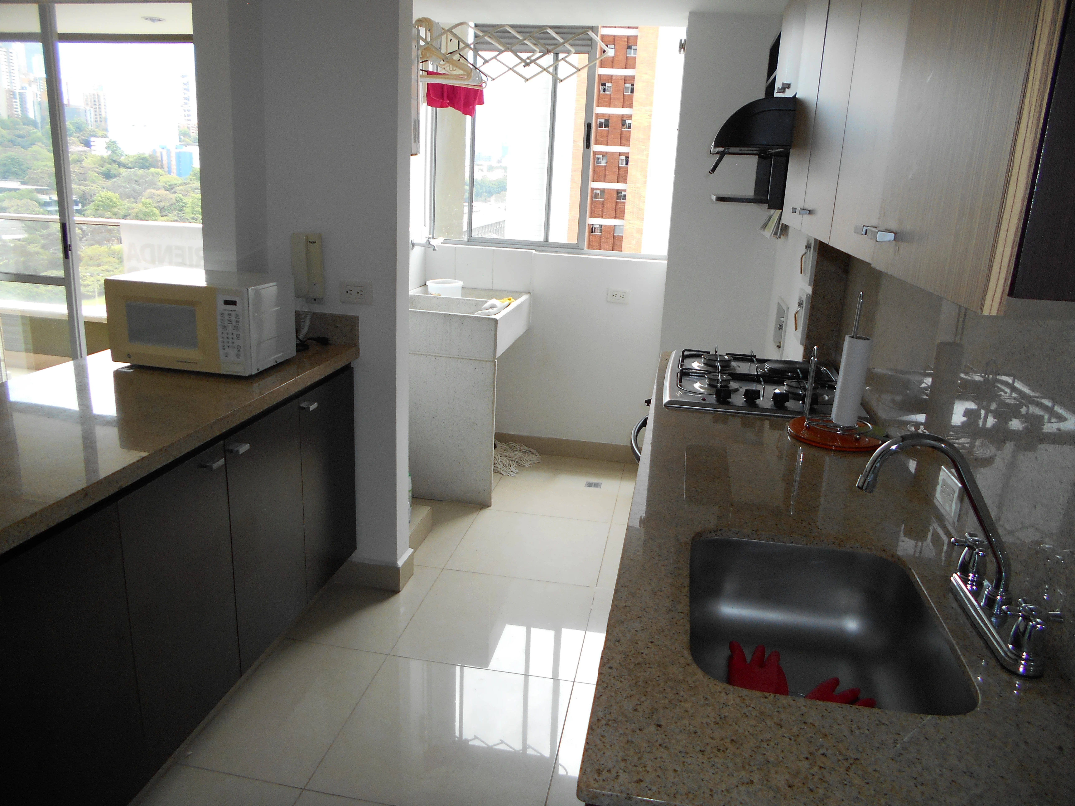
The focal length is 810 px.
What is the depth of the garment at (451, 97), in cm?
382.4
